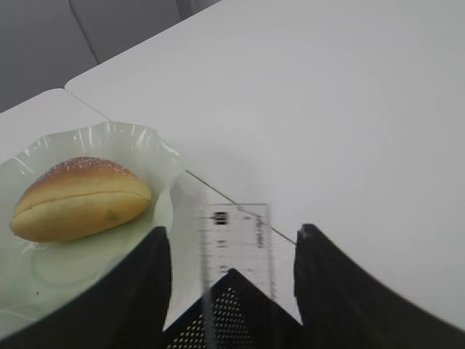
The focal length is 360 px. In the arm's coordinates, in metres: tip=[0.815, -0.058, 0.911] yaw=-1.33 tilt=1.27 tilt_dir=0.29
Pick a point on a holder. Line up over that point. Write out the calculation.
Holder: at (240, 320)
Going straight down, the gripper lands at: (245, 293)
Error right in the picture ≈ -0.006 m
Error up in the picture ≈ 0.000 m
Picture right, in the arm's axes = (cos(yaw), sin(yaw)) = (cos(-1.33), sin(-1.33)) = (0.238, -0.971)
Picture up, in the arm's axes = (-sin(yaw), cos(yaw)) = (0.971, 0.238)
Move = error right · picture right + error up · picture up = -0.006 · (0.238, -0.971) + 0.000 · (0.971, 0.238) = (-0.001, 0.006) m
New position = tip + move = (0.815, -0.058) + (-0.001, 0.006) = (0.814, -0.052) m
Length of the move = √((-0.001)² + 0.006²) = 0.006 m
Lined up before moving (within 0.02 m)? 0.006 < 0.02, so yes
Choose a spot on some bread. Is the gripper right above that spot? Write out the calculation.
Bread: at (81, 197)
Going straight down, the gripper lands at: (245, 293)
Error right in the picture ≈ -0.140 m
Error up in the picture ≈ 0.132 m
Picture right, in the arm's axes = (cos(yaw), sin(yaw)) = (cos(-1.33), sin(-1.33)) = (0.238, -0.971)
Picture up, in the arm's axes = (-sin(yaw), cos(yaw)) = (0.971, 0.238)
Move = error right · picture right + error up · picture up = -0.140 · (0.238, -0.971) + 0.132 · (0.971, 0.238) = (0.095, 0.167) m
New position = tip + move = (0.815, -0.058) + (0.095, 0.167) = (0.910, 0.109) m
Length of the move = √(0.095² + 0.167²) = 0.192 m
Lined up (within 0.02 m)? 0.192 ≥ 0.02, so no
